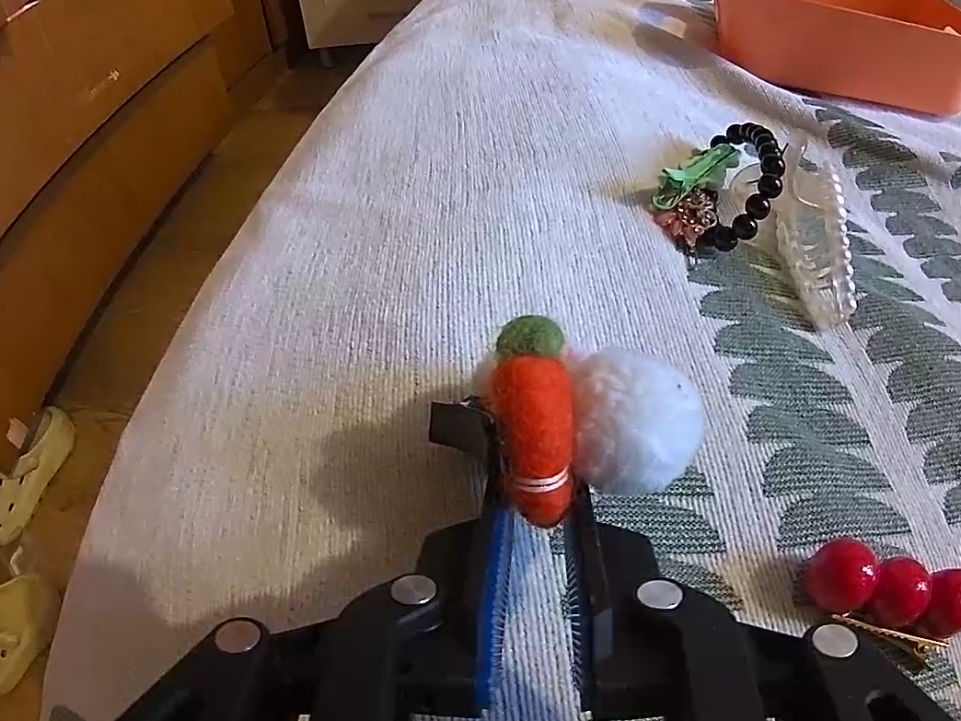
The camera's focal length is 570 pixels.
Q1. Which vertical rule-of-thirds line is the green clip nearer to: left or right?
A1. right

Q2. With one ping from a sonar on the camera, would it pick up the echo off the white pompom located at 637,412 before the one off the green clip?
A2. yes

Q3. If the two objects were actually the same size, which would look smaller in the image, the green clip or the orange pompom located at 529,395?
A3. the green clip

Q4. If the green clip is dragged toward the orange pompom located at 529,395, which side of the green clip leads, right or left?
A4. left

